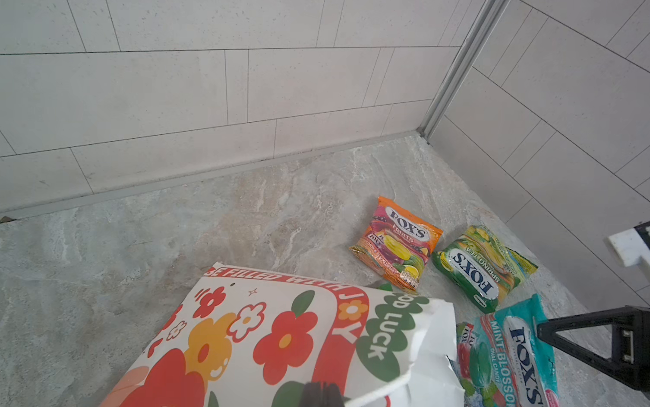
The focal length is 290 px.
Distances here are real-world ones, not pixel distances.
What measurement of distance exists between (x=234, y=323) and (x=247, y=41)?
0.407 metres

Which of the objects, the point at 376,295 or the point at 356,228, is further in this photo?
the point at 356,228

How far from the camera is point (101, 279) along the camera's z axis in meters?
0.381

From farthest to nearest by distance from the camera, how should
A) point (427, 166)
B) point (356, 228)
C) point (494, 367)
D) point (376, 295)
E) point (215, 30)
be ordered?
point (427, 166) → point (356, 228) → point (215, 30) → point (494, 367) → point (376, 295)

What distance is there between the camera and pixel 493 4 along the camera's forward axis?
0.651 meters

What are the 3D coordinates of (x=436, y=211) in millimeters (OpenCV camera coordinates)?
(240, 21, 630)

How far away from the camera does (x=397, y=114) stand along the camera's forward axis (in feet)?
2.503

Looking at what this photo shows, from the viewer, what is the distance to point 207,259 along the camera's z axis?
17.15 inches

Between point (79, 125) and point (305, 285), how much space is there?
0.421 m

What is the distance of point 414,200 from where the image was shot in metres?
0.637

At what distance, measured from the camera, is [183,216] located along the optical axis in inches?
18.66

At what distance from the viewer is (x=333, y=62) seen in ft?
1.851

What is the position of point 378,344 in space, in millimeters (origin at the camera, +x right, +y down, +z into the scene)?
(26, 66, 139)

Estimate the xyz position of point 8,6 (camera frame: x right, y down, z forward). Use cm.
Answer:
(-32.8, -19.1, 31.1)

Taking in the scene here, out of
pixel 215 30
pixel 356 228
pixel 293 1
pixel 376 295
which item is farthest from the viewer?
pixel 356 228

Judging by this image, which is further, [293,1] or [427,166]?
[427,166]

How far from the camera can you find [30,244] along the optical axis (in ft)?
1.277

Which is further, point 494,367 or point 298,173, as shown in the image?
point 298,173

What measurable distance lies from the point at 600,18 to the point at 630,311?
19.44 inches

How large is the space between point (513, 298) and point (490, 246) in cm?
9.8

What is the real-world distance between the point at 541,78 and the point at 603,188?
23.0cm

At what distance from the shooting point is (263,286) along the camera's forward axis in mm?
224

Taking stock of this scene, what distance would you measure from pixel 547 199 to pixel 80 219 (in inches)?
34.70
